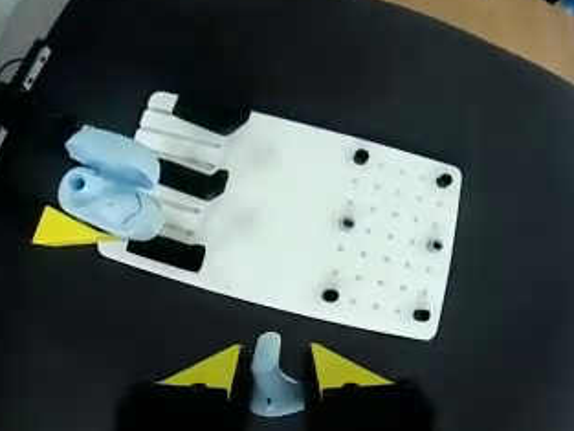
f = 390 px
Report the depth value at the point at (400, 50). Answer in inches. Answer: 14.4 inches
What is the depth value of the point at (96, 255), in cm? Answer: 30.7 centimetres
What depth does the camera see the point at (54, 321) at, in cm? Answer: 29.2 centimetres
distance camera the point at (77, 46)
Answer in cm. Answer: 35.2 centimetres
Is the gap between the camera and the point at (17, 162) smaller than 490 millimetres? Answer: yes
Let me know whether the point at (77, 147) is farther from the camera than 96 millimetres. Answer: yes
